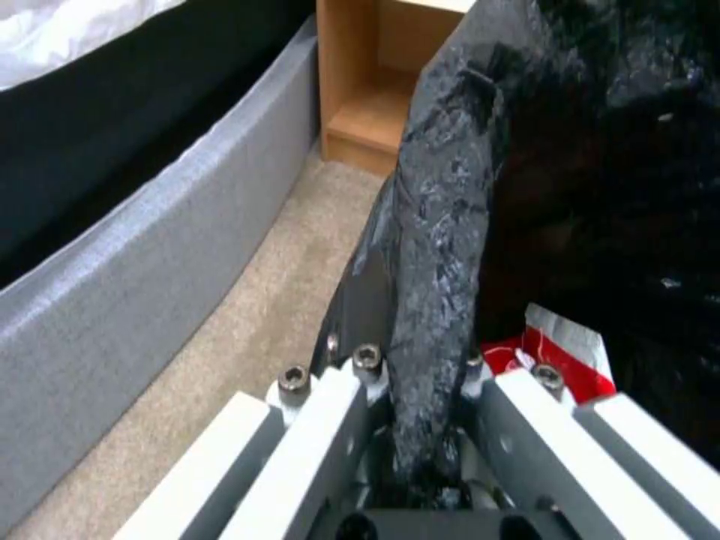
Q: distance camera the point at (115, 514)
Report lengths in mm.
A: ~420 mm
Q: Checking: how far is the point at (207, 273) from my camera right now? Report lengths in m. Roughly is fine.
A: ~0.55 m
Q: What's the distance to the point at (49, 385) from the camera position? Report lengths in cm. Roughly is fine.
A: ~39 cm
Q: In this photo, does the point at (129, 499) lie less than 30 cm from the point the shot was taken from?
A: no
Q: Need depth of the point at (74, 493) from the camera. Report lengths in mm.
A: ~430 mm
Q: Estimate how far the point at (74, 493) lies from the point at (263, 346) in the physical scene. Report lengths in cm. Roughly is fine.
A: ~26 cm
